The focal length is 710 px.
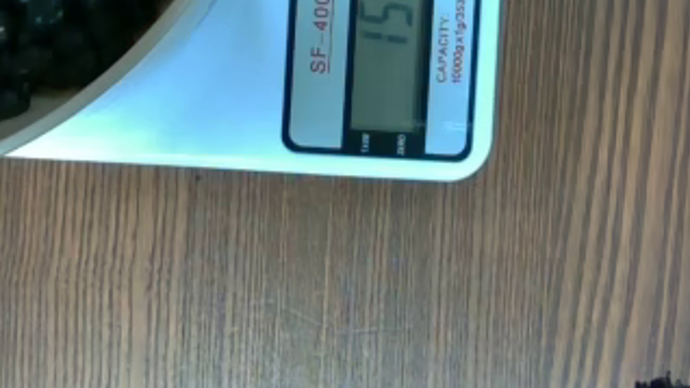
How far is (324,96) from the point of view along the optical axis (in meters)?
0.198

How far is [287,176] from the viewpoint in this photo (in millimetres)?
219

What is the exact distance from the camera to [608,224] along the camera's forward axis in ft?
0.741

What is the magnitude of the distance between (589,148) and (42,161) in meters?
0.171

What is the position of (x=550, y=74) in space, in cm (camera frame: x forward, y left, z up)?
(22.1, -6.4, 3.8)

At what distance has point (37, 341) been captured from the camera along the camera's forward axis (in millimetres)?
219

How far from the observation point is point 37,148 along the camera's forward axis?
7.61 inches

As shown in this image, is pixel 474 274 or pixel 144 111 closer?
pixel 144 111

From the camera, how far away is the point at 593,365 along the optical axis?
0.229 metres

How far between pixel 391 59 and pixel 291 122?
34 mm

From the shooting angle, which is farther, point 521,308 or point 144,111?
point 521,308

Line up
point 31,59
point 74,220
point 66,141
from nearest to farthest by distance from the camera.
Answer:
point 31,59 < point 66,141 < point 74,220

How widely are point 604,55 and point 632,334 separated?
0.090 metres

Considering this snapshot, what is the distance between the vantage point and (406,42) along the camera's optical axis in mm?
201

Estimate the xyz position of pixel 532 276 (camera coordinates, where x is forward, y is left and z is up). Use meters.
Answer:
(0.226, -0.059, -0.026)

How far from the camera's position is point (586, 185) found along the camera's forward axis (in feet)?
0.737

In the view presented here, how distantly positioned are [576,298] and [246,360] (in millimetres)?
106

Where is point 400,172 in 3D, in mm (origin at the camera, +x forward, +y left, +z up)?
(203, -16, 6)

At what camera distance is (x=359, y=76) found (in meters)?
0.200

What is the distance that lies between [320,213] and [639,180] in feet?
0.334

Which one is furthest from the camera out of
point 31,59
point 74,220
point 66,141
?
point 74,220

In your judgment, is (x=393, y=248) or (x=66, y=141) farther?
(x=393, y=248)
